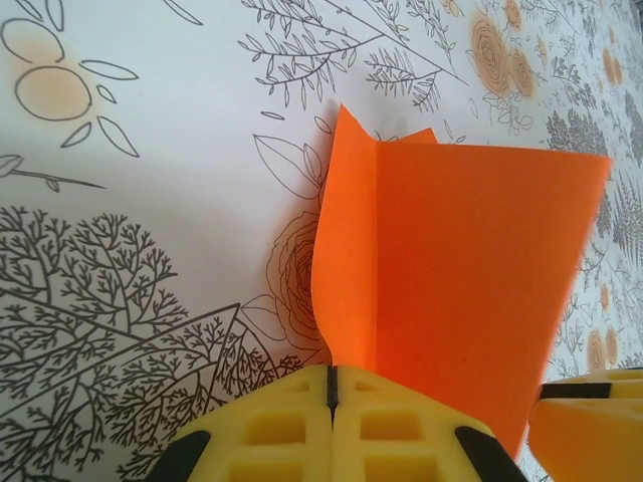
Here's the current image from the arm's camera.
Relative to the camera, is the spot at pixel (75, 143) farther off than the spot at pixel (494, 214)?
No.
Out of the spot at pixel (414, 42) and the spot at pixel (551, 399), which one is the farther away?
The spot at pixel (414, 42).
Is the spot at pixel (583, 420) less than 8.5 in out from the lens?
Yes.
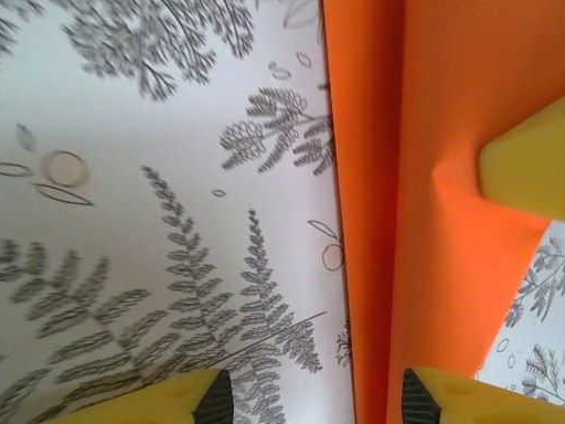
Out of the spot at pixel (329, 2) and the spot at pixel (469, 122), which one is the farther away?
The spot at pixel (329, 2).
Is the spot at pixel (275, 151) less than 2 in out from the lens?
No.
